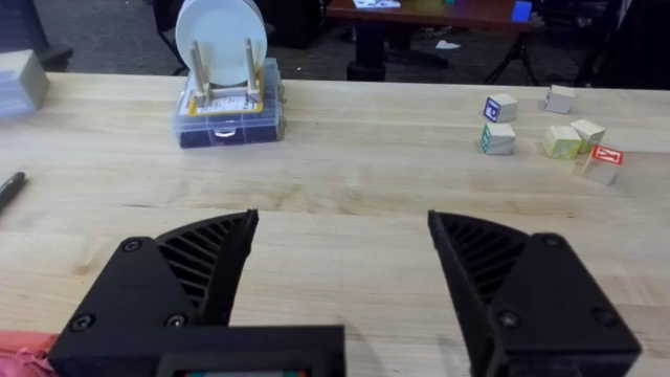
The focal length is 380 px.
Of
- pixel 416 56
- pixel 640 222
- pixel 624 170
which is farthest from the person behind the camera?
pixel 416 56

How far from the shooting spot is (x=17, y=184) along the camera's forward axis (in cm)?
42.8

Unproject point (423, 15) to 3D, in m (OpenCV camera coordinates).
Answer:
(0.270, -0.542, 1.235)

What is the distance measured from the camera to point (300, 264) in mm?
355

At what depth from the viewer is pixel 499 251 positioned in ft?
0.453

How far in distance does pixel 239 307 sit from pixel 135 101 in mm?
421

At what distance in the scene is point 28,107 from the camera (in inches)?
21.97

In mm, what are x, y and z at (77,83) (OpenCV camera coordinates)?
(-435, -166, 635)

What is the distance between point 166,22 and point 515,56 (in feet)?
6.526

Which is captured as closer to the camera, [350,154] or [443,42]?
[350,154]

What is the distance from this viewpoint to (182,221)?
0.395 metres

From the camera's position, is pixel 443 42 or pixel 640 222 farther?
pixel 443 42

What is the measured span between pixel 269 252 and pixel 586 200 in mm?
348

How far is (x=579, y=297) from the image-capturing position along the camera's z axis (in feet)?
0.364

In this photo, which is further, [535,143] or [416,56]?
[416,56]

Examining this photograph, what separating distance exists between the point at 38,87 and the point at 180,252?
62.3 centimetres

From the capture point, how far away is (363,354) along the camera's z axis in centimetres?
29.2

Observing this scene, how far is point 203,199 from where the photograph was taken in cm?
42.1

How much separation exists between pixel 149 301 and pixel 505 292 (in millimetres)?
107

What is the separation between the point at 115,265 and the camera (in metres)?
0.129

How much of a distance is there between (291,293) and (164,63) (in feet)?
9.025

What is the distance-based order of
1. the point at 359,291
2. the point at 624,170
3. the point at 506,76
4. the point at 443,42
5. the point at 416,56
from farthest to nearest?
the point at 443,42 → the point at 416,56 → the point at 506,76 → the point at 624,170 → the point at 359,291

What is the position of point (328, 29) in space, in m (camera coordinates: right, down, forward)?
(-0.097, -1.305, 3.257)
